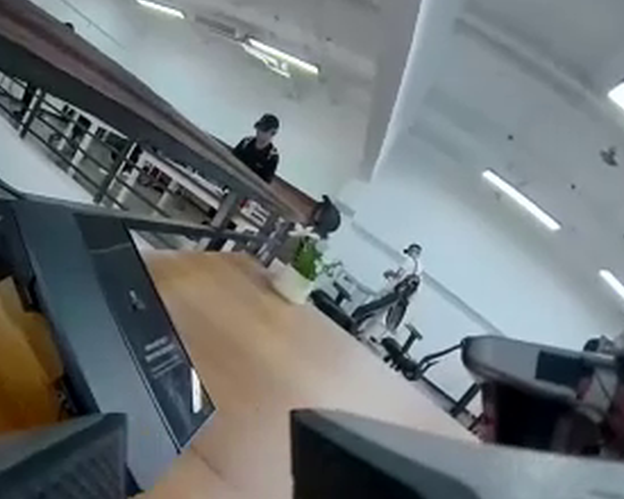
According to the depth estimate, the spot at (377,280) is 5.7m from the camera.
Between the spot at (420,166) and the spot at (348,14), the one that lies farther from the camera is the spot at (420,166).
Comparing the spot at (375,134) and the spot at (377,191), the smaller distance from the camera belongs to the spot at (375,134).
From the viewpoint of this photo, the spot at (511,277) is 5.5m away.
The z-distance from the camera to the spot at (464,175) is 5.5m.
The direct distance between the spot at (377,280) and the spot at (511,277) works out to 2.2m.
